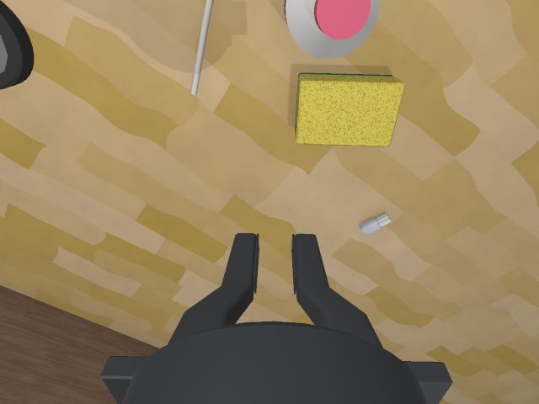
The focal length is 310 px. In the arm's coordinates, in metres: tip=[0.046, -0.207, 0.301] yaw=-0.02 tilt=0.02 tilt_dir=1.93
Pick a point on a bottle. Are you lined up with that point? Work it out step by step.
Bottle: at (332, 23)
Where the gripper would land: (277, 98)
Offset right in the picture ≈ 0.030 m
Offset up in the picture ≈ 0.078 m
Picture right, in the arm's axes = (cos(yaw), sin(yaw)) = (cos(-0.02), sin(-0.02)) = (1.000, -0.020)
Picture up, in the arm's axes = (-sin(yaw), cos(yaw)) = (0.020, 1.000)
Move = offset right × picture right + offset up × picture up = 0.030 × (1.000, -0.020) + 0.078 × (0.020, 1.000) = (0.032, 0.077) m
Goal = tip + move = (0.046, -0.207) + (0.032, 0.077) = (0.078, -0.130) m
Length of the move = √(0.032² + 0.077²) = 0.083 m
Lined up (within 0.02 m)? 0.083 ≥ 0.02, so no
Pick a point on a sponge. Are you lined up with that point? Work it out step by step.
Sponge: at (347, 108)
Where the gripper would land: (277, 98)
Offset right in the picture ≈ 0.067 m
Offset up in the picture ≈ 0.000 m
Picture right, in the arm's axes = (cos(yaw), sin(yaw)) = (cos(-0.02), sin(-0.02)) = (1.000, -0.020)
Picture up, in the arm's axes = (-sin(yaw), cos(yaw)) = (0.020, 1.000)
Move = offset right × picture right + offset up × picture up = 0.067 × (1.000, -0.020) + 0.000 × (0.020, 1.000) = (0.067, -0.001) m
Goal = tip + move = (0.046, -0.207) + (0.067, -0.001) = (0.113, -0.208) m
Length of the move = √(0.067² + (-0.001)²) = 0.067 m
Lined up (within 0.02 m)? 0.067 ≥ 0.02, so no
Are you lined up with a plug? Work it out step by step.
Plug: at (375, 224)
Where the gripper would land: (277, 98)
Offset right in the picture ≈ 0.130 m
Offset up in the picture ≈ -0.158 m
Picture right, in the arm's axes = (cos(yaw), sin(yaw)) = (cos(-0.02), sin(-0.02)) = (1.000, -0.020)
Picture up, in the arm's axes = (-sin(yaw), cos(yaw)) = (0.020, 1.000)
Move = offset right × picture right + offset up × picture up = 0.130 × (1.000, -0.020) + (-0.158) × (0.020, 1.000) = (0.127, -0.161) m
Goal = tip + move = (0.046, -0.207) + (0.127, -0.161) = (0.173, -0.368) m
Length of the move = √(0.127² + (-0.161)²) = 0.205 m
Lined up (within 0.02 m)? 0.205 ≥ 0.02, so no
